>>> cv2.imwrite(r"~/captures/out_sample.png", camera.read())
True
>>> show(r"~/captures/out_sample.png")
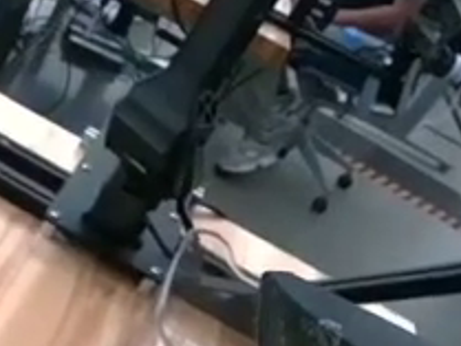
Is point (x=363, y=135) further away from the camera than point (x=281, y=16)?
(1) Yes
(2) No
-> 1
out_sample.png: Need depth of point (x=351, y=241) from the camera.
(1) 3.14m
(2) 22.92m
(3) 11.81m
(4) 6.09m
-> 1
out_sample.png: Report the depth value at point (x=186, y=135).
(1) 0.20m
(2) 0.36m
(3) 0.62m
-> 3
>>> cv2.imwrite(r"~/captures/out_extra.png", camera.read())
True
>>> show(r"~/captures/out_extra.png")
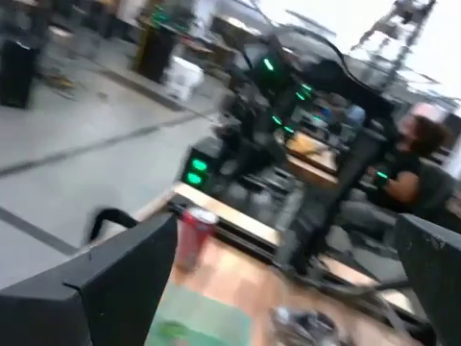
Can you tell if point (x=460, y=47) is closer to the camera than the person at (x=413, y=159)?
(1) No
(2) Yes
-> 1
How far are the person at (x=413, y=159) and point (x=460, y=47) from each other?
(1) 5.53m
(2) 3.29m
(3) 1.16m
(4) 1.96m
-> 2
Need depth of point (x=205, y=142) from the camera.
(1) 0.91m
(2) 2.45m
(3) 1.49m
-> 2
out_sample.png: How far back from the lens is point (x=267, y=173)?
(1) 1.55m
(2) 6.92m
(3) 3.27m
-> 3
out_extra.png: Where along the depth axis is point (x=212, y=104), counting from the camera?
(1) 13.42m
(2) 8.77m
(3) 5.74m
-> 3
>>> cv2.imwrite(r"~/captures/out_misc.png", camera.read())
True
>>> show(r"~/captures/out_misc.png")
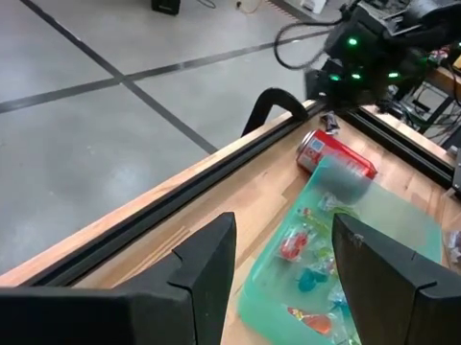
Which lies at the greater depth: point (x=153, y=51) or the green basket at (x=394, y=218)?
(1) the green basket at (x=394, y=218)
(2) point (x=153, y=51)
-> 2
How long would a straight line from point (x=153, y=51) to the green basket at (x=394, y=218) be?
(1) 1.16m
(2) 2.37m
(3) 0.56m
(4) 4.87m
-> 2
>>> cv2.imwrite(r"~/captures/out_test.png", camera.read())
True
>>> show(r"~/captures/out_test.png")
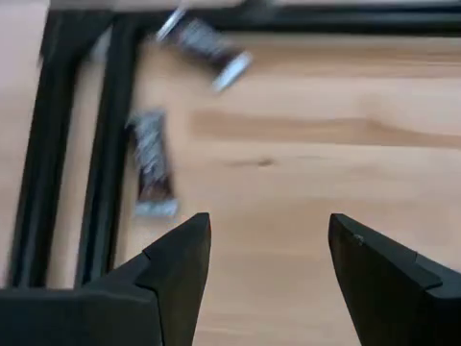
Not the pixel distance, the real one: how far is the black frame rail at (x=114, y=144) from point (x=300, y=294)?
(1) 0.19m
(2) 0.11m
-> 1
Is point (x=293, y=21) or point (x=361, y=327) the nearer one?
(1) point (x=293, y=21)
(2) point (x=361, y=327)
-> 2
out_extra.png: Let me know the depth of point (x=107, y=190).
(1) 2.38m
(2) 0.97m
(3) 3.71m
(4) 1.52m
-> 1
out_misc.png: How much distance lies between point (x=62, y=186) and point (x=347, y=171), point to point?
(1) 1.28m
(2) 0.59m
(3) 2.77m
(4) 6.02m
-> 1
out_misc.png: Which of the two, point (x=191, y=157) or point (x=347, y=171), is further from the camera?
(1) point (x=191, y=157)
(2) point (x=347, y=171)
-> 1
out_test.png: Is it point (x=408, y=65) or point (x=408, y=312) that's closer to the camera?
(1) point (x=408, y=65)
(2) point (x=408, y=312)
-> 2
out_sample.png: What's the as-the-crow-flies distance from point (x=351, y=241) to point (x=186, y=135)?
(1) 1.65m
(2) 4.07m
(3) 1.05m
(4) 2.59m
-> 4
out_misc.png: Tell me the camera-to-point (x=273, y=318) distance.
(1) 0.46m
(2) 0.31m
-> 2
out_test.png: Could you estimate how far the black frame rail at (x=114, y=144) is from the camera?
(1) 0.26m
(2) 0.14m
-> 1
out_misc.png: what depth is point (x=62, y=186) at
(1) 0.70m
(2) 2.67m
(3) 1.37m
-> 3
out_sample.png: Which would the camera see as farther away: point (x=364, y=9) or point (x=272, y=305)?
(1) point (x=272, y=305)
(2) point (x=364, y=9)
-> 2
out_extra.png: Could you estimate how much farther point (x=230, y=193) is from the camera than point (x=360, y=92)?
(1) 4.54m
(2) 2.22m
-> 2
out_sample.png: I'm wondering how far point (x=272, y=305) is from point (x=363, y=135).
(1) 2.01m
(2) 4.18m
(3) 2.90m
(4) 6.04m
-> 2
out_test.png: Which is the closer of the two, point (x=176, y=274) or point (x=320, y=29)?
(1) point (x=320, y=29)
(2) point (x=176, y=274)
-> 2
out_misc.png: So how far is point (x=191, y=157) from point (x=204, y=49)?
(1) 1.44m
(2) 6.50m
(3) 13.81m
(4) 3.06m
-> 1
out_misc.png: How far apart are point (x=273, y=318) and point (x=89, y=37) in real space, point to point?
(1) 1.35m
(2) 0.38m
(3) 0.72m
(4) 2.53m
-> 4
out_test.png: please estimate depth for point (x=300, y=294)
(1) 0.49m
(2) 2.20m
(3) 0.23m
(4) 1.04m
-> 3
